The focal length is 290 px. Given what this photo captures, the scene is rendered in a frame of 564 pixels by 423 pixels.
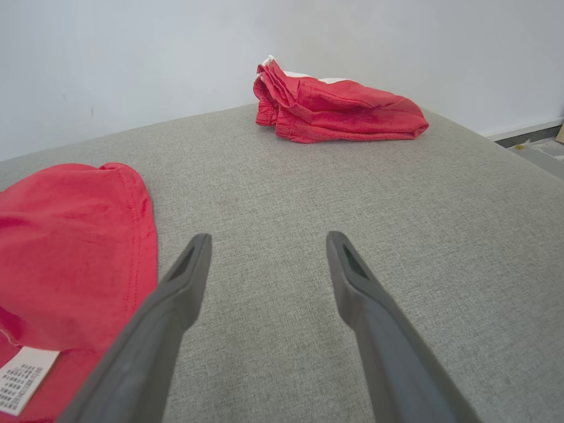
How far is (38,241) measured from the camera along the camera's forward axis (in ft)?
0.574

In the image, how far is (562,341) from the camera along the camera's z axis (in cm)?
14.5

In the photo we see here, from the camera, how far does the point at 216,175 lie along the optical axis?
0.263 meters

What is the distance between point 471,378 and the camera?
0.448ft

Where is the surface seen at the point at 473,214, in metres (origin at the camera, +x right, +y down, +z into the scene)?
(0.142, 0.002, 0.214)

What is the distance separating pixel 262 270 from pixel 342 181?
0.109 m

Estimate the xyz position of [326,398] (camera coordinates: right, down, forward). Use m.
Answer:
(0.021, 0.088, 0.135)

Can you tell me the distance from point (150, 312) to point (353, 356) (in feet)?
0.372

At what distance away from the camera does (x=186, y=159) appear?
0.293 m

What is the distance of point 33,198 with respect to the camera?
0.709 feet

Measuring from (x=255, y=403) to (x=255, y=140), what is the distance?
249 mm

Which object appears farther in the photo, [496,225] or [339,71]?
[339,71]

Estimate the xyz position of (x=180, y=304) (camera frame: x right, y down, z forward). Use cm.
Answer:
(-2.8, 2.6, 7.9)

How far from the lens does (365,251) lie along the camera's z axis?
0.192 meters

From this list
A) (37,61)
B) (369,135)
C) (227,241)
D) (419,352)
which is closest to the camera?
(419,352)

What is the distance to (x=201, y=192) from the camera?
246mm

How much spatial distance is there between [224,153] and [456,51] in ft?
2.170

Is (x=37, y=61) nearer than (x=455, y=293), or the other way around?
(x=455, y=293)

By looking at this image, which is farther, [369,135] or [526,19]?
[526,19]

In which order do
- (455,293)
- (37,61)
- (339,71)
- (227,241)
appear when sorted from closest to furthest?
(455,293)
(227,241)
(37,61)
(339,71)

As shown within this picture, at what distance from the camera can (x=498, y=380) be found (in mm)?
134

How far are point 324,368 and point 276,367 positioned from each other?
0.024 meters

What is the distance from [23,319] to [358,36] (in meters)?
0.664
